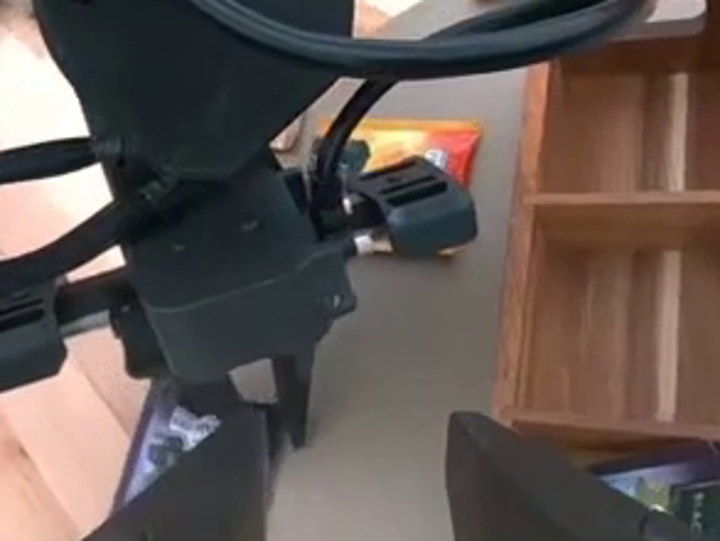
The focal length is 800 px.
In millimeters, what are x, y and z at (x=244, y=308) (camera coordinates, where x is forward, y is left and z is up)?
(218, 32, -11)

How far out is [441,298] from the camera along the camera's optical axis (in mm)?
334

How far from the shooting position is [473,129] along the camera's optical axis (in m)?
0.36

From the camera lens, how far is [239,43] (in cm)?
17.0

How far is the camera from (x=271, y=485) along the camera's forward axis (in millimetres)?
325

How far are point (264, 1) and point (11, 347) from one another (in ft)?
0.49

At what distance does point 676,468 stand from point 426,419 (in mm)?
103

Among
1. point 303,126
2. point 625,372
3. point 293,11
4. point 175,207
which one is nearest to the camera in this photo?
point 293,11

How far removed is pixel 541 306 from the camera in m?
0.30

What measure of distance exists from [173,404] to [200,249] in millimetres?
122

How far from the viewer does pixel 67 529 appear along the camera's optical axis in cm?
34.7

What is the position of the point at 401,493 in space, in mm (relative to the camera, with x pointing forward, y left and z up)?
(308, -16, -86)

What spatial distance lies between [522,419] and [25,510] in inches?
9.47

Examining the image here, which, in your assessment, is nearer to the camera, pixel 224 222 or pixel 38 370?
pixel 224 222

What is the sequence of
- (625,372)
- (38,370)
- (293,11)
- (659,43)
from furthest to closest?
1. (659,43)
2. (625,372)
3. (38,370)
4. (293,11)

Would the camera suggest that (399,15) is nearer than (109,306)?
No

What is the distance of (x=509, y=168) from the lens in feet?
1.14

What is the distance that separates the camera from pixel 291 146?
15.26 inches

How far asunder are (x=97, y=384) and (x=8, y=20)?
26.9 cm

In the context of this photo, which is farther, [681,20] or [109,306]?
[681,20]

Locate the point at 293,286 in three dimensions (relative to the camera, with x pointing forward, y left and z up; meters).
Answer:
(0.218, 0.019, -0.005)

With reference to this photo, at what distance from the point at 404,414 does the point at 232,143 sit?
0.566 ft

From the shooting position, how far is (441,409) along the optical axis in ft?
1.04
